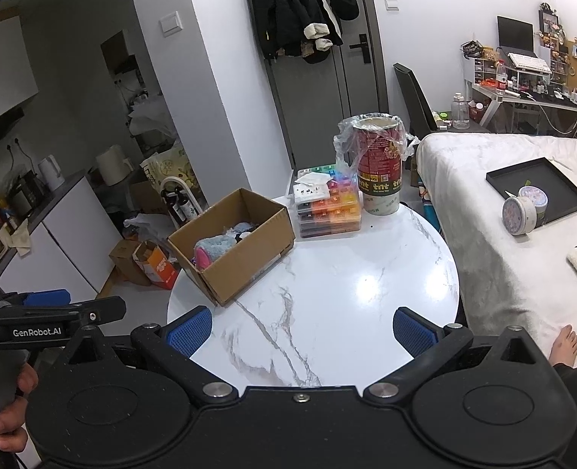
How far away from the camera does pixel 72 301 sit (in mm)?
1383

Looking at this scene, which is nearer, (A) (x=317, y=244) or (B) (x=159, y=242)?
(A) (x=317, y=244)

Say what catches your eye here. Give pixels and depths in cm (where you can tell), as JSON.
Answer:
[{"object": "bed", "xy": [502, 255], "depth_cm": 71.1}, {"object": "cluttered desk", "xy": [529, 100]}]

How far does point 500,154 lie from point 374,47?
42.16 inches

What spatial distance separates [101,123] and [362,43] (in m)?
2.108

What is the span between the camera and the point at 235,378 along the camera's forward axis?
0.392 m

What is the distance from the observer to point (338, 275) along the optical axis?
50.7 cm

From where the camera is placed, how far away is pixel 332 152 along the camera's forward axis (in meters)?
2.122

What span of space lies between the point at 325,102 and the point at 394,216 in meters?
1.555

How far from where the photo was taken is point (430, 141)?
1.331 metres

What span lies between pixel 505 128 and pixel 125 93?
355.5cm

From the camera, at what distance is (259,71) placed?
156.9 cm

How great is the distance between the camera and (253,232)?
49.6cm

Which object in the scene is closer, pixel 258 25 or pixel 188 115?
pixel 188 115

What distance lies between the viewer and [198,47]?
0.881 metres

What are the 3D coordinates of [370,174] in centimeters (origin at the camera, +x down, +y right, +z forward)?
(-12.3, 16.7, 55.0)

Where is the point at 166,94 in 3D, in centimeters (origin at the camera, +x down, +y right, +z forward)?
(-58.9, -52.0, 101.4)

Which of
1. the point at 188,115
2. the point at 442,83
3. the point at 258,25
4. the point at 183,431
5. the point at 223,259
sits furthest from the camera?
the point at 442,83
